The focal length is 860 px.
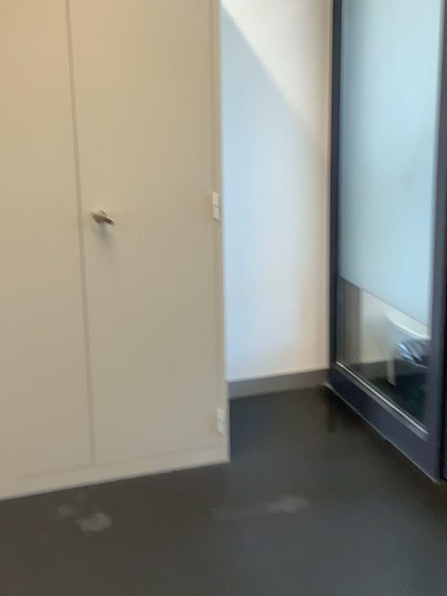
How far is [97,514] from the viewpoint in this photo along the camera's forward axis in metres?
2.88

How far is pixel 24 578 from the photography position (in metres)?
2.54

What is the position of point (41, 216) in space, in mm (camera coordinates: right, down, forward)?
(-590, -264, 2742)

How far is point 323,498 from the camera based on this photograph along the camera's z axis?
9.80 ft

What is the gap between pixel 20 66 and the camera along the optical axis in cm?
258

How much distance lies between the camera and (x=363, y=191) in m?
3.61

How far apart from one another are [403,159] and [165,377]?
1301 mm

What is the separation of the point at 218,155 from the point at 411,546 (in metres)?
1.57

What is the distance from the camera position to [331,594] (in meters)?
2.48

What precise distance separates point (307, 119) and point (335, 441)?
4.22 ft

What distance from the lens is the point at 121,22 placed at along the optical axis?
8.66ft

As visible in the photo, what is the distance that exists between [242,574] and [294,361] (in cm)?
138

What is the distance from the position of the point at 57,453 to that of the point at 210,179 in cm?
108

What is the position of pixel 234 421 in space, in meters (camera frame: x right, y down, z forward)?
(0.04, 0.50, 3.57)

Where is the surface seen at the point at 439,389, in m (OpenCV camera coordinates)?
(0.73, 0.30, 2.99)

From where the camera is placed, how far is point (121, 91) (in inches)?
106

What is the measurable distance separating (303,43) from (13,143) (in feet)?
4.43

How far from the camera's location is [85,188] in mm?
2761
